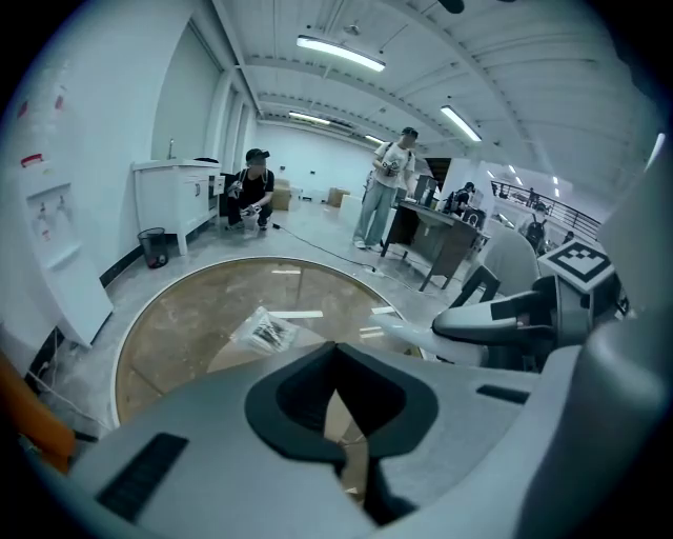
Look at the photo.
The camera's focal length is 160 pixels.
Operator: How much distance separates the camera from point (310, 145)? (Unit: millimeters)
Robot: 4739 mm
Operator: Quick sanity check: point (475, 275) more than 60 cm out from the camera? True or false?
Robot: false
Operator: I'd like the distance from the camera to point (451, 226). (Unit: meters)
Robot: 1.162 m
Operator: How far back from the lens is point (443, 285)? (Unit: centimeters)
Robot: 161.4 cm
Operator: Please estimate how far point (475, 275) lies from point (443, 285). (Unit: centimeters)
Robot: 147.8 cm
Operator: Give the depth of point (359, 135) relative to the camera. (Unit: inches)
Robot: 185.3 in
